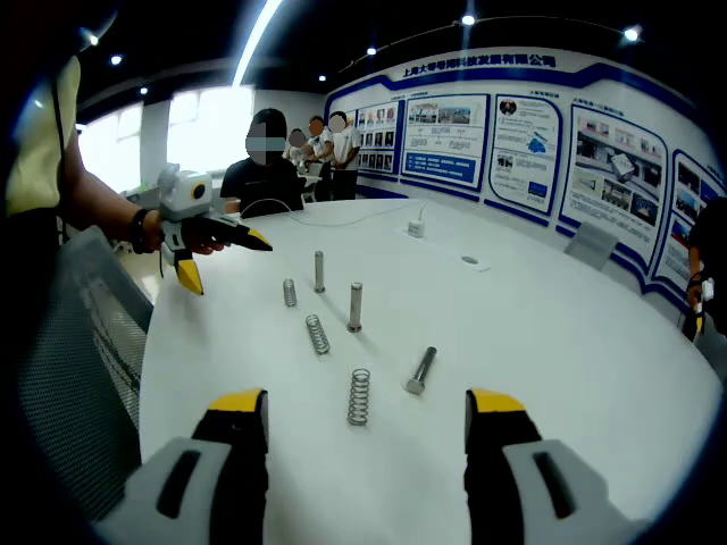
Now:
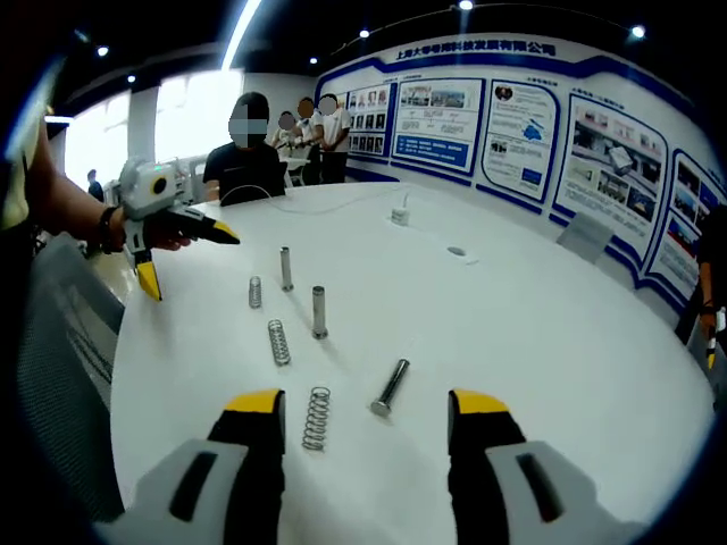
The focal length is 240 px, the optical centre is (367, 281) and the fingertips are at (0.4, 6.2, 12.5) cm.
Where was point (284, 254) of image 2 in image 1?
[318, 258]
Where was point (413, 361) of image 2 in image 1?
[438, 350]
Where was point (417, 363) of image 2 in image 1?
[442, 352]
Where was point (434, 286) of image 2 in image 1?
[451, 290]
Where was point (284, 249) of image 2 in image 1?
[318, 253]
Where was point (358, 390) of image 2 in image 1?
[393, 372]
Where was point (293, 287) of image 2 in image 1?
[325, 290]
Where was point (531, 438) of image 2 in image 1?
[546, 437]
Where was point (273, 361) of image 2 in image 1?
[313, 351]
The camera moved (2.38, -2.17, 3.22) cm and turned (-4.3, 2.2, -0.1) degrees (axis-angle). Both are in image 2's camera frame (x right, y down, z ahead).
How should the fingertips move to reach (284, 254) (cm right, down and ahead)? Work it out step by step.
In image 1: (318, 258)
Lens distortion: too large to triangulate
Depth by eye ≈ 27.6 cm
Right of the camera ≈ -10.0 cm
Down from the camera ≈ -3.2 cm
Offset = (right, down, depth) - fingertips = (-10.0, -3.2, 27.6) - (0.4, 6.2, 12.5) = (-10.4, -9.4, 15.1) cm
Would closing now pinch that exact spot? no
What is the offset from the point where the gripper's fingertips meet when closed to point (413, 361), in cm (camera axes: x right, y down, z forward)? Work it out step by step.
In image 1: (438, 350)
Lens distortion: small
Without the rotation = (438, 350) rotated by (4.3, -2.2, 0.1) degrees = (427, 330)
Disparity in y = 330 - 361 = -31 px
Pixels from centre = 330 - 281 = 49 px
Depth = (focal length × move down - pixels from centre × move ahead) / disparity = (240 × (-2.17) - 49 × 3.22) / (-31) = (-520.8 - 157.78) / (-31) = -678.58 / (-31) = 21.9 cm
Right of the camera ≈ 4.5 cm
Down from the camera ≈ 7.7 cm
Offset = (right, down, depth) - fingertips = (4.5, 7.7, 21.9) - (0.4, 6.2, 12.5) = (4.1, 1.5, 9.4) cm
Would closing now pinch that exact spot? no
